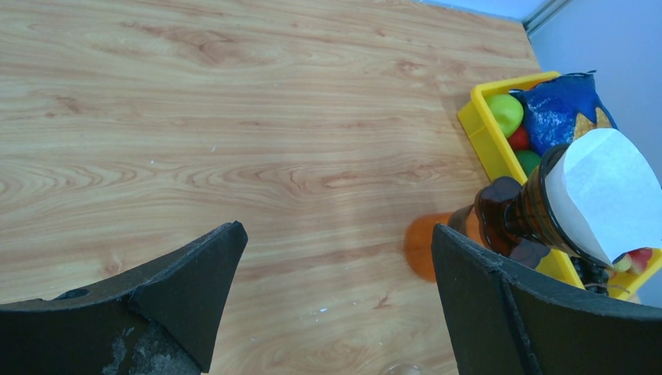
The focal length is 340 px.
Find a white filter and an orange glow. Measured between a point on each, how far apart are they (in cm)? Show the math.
White filter: pixel (605, 183), depth ≈ 25.1 cm
Orange glow: pixel (421, 246), depth ≈ 41.9 cm
Offset in the image plane ≈ 12.2 cm
Depth offset = 41.9 − 25.1 = 16.8 cm
Distance = √(offset in the image plane² + depth offset²) = √(12.2² + 16.8²) = 20.8 cm
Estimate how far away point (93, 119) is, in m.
0.346
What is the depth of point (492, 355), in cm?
9.1
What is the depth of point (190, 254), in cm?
10.2
